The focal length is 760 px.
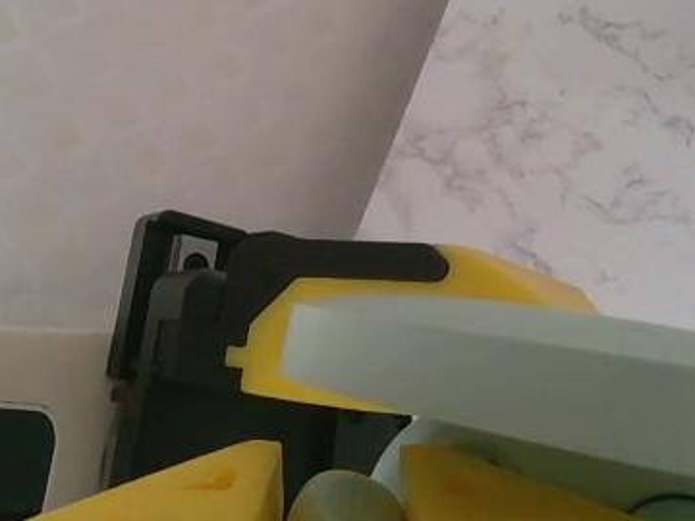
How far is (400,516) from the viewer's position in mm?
86

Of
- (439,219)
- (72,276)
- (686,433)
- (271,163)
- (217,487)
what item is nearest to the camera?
(686,433)

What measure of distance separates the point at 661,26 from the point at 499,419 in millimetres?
481

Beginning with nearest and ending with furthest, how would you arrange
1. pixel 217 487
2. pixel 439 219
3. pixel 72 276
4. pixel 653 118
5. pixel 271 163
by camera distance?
pixel 217 487 → pixel 653 118 → pixel 439 219 → pixel 72 276 → pixel 271 163

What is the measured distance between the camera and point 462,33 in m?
0.64

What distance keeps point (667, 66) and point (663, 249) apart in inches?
4.59

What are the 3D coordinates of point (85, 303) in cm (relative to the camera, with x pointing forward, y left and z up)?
(67.1, 23.0, -3.8)

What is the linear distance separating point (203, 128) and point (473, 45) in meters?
0.24

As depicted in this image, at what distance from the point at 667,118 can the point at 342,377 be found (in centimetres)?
44.5

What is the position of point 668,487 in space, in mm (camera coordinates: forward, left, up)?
(82, -33, -23)

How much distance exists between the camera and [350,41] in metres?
0.70

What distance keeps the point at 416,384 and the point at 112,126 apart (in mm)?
605

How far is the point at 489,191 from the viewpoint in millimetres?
576

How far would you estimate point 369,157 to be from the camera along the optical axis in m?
0.76

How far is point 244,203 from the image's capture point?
0.71 metres

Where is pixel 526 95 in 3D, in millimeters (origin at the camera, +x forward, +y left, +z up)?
(562, -134, 124)

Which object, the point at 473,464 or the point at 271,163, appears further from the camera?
the point at 271,163

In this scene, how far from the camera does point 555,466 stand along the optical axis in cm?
8.6

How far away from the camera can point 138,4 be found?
596 mm

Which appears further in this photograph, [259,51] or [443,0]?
[443,0]

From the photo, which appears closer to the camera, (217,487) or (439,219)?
(217,487)

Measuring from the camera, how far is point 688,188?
17.33 inches

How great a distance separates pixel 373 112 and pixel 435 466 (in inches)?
26.87
